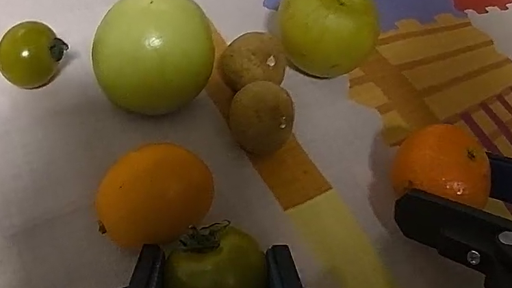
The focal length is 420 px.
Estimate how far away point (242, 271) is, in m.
0.11
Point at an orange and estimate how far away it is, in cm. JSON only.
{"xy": [159, 191], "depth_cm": 11.9}
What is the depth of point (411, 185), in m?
0.14
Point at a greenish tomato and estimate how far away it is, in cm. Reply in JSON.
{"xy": [217, 273], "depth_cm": 10.5}
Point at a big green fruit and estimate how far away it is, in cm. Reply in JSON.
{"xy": [152, 51], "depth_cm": 14.4}
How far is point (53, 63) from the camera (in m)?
0.16
